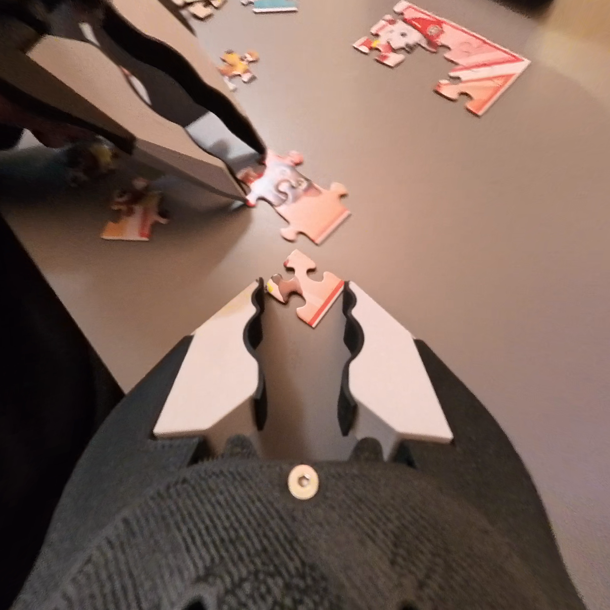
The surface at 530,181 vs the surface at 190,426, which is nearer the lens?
The surface at 190,426.
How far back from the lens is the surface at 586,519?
119 mm.
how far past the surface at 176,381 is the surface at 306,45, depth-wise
137 mm.
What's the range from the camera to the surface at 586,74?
187 mm.
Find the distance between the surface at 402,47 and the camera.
205 mm.
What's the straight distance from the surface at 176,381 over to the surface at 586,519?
191 mm.
